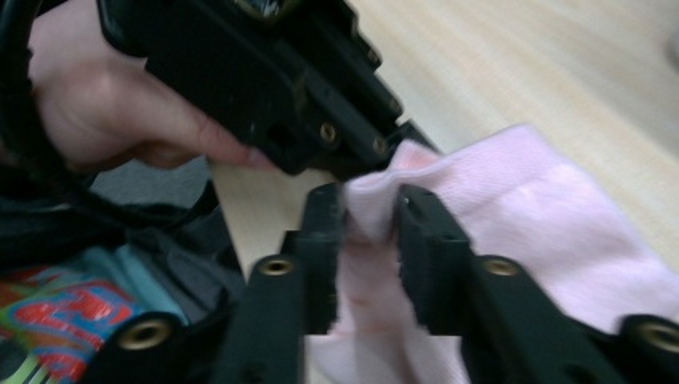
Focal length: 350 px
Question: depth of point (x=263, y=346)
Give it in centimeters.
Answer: about 4.5 centimeters

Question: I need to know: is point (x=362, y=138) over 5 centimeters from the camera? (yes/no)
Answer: yes

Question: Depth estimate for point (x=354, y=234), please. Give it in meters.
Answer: about 0.097 meters

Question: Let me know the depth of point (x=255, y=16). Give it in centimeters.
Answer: about 8.9 centimeters

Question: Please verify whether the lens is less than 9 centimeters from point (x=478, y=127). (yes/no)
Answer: no

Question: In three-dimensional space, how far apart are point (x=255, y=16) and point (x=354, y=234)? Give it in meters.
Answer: about 0.063 meters

